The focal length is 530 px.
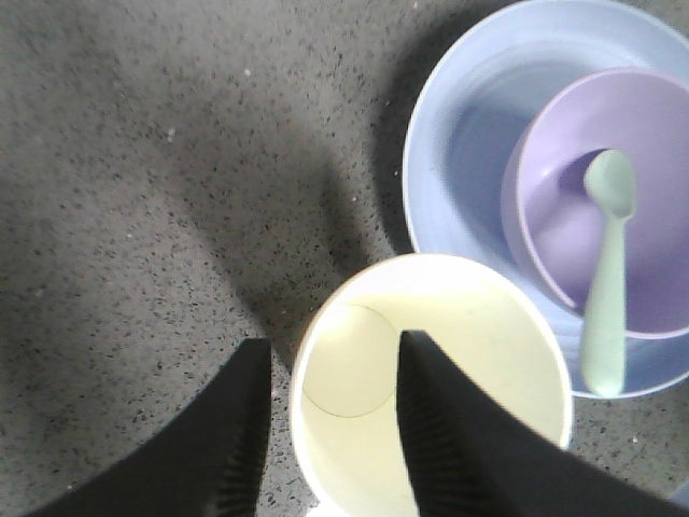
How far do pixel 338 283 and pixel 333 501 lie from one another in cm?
13.9

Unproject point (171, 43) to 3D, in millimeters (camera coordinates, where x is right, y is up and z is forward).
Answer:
(-87, 102, 288)

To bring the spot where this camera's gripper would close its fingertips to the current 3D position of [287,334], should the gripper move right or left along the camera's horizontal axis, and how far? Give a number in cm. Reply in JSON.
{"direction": "left", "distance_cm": 2.4}

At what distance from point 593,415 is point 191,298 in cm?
23.1

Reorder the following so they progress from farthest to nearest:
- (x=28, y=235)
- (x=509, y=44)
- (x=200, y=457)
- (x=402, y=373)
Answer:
1. (x=509, y=44)
2. (x=28, y=235)
3. (x=402, y=373)
4. (x=200, y=457)

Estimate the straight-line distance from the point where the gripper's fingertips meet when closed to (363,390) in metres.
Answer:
0.159

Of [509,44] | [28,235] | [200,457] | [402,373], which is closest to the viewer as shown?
[200,457]

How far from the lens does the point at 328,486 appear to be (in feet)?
0.530

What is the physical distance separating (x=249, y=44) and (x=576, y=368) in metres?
0.249

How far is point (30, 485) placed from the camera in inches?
9.74

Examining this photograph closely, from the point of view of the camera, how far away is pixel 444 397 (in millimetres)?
89

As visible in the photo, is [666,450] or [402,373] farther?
[666,450]

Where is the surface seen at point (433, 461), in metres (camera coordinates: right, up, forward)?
(0.017, -0.040, 0.093)

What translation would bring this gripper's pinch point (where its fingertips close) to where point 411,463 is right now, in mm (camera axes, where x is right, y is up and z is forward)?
(16, -17, -11)

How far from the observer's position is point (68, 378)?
0.841 ft

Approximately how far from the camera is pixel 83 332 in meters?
0.260

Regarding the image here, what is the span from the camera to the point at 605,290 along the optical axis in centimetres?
25.2

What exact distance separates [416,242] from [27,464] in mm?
210

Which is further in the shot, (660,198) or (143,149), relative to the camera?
(660,198)

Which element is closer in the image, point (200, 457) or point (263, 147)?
point (200, 457)

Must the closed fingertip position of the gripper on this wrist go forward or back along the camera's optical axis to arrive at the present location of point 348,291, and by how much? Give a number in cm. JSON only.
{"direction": "forward", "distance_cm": 5.0}

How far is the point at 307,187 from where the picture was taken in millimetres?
289

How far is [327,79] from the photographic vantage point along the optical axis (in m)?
0.299

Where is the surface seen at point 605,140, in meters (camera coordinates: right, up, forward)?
(0.154, 0.053, 0.307)

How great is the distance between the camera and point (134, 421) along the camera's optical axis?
0.259 m

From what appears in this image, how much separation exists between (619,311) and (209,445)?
0.748 ft

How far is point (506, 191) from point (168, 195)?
0.171 metres
